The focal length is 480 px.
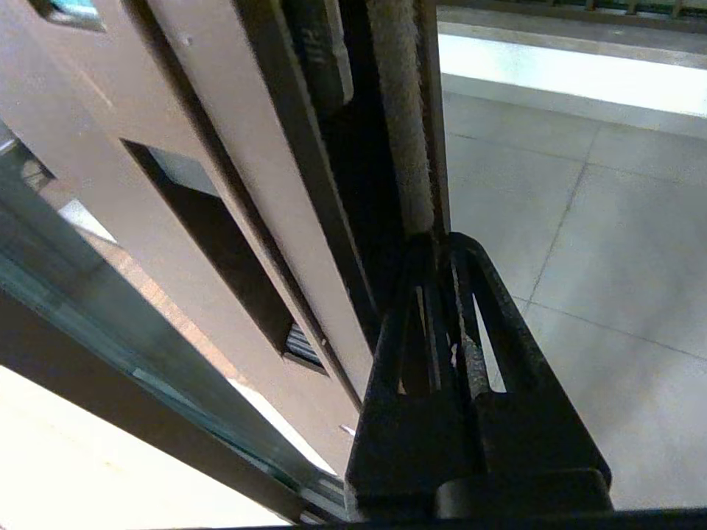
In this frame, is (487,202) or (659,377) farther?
(487,202)

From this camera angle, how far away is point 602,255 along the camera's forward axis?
1.363 m

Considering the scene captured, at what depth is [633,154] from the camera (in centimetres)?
150.8

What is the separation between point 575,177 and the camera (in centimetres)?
153.3

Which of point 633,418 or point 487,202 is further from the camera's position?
point 487,202

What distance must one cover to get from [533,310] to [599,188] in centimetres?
49.3

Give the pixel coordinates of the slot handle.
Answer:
(217, 249)

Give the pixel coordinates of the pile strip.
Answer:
(401, 148)

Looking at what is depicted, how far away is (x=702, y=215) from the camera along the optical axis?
1335mm

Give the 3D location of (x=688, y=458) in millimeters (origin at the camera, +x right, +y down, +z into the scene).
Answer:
(783, 454, 1025)

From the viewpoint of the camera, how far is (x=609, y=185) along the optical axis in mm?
1475

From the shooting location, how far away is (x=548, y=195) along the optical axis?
1535 millimetres

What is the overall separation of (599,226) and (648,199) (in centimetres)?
18.3

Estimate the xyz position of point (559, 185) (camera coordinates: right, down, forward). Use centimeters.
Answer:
(69.7, -26.9, 153.8)

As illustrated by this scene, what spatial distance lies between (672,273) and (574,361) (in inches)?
15.58

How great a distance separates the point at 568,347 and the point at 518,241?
0.388m

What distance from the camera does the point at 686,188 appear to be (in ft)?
4.572

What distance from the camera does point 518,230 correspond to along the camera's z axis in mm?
1510

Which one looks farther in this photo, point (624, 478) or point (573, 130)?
point (573, 130)
